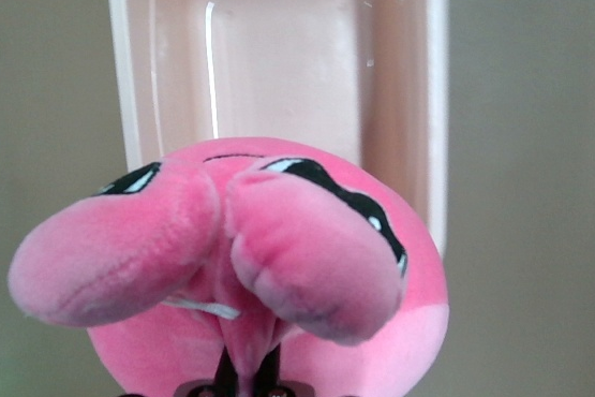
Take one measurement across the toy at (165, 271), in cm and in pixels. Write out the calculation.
Physical size: about 15.0 cm
Edges: (11, 270), (443, 274)
Size in the image = sqrt((443 - 11)^2 + (274 - 270)^2) = 432 px
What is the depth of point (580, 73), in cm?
40.8
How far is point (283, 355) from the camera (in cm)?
14.4
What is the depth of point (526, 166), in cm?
42.8
